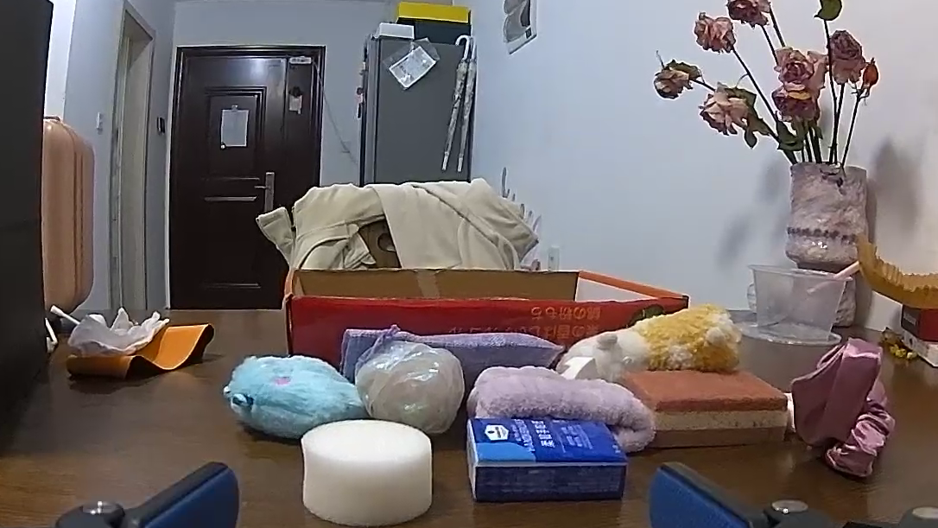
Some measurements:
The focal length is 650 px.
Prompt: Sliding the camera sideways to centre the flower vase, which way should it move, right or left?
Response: right

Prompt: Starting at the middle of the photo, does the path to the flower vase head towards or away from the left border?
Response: away from

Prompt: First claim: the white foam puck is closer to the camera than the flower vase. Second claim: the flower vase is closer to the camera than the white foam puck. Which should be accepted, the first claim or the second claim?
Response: the first claim

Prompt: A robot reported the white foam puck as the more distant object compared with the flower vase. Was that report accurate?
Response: no

